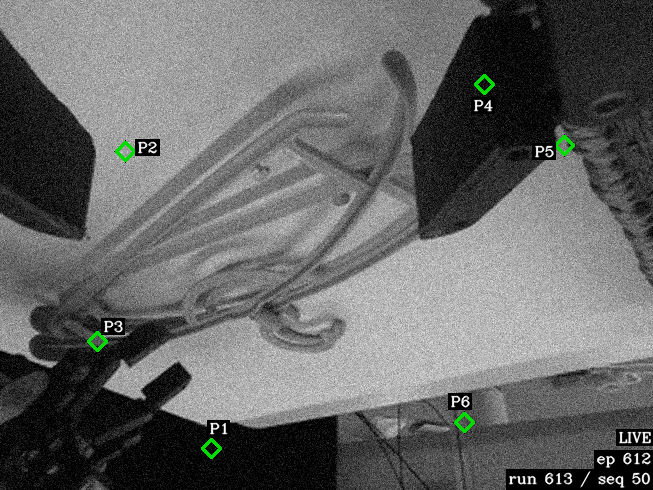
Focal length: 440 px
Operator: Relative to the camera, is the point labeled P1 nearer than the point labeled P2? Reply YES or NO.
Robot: NO.
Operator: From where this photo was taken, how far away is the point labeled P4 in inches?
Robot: 2.8 inches.
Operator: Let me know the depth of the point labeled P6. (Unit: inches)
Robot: 67.7 inches.
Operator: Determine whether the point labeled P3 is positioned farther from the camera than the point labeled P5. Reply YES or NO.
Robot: YES.
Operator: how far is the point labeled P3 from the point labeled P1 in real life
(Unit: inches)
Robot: 40.8 inches.
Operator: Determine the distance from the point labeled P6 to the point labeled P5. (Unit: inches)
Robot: 66.6 inches.
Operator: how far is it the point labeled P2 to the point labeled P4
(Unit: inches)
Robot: 9.4 inches.
